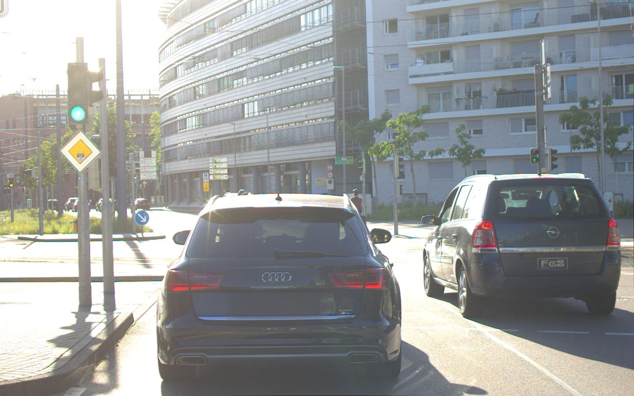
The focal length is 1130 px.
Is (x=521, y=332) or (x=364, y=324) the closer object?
(x=364, y=324)

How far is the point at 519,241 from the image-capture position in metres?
11.7

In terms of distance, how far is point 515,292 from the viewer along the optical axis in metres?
11.7

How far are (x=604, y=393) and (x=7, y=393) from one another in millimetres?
4259

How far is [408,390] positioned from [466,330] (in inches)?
157

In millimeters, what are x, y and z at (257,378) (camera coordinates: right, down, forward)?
(-397, 1264, 7828)

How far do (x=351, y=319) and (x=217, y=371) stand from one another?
95 centimetres

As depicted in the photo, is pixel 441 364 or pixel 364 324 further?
pixel 441 364

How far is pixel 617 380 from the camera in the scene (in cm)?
868

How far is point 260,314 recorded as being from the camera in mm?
7579

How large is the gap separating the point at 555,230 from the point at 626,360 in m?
2.26

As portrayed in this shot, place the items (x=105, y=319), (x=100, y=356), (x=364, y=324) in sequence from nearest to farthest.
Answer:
(x=364, y=324) → (x=100, y=356) → (x=105, y=319)

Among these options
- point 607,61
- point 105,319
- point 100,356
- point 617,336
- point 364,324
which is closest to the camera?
point 364,324

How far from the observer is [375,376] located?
857cm

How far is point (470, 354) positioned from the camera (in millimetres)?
10092

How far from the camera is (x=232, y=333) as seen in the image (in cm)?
751

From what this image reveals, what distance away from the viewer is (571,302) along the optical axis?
12045 mm

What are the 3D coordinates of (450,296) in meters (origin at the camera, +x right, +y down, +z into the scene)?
(1.80, 1.35, 15.02)

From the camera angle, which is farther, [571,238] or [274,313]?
[571,238]

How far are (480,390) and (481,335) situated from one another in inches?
117

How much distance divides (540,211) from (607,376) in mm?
3284

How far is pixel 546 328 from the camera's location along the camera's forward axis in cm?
1177

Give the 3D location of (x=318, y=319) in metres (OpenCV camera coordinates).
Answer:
(0.03, 0.84, 7.59)
